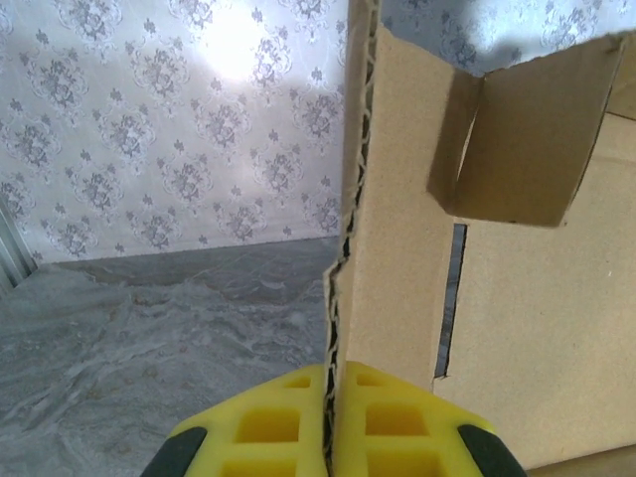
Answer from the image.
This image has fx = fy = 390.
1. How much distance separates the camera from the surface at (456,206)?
134 millimeters
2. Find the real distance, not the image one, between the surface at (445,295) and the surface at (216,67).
403 millimeters
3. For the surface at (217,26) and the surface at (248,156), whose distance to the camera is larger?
The surface at (248,156)
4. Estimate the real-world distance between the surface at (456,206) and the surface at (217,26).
393 millimeters
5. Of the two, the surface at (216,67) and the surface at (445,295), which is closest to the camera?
The surface at (445,295)
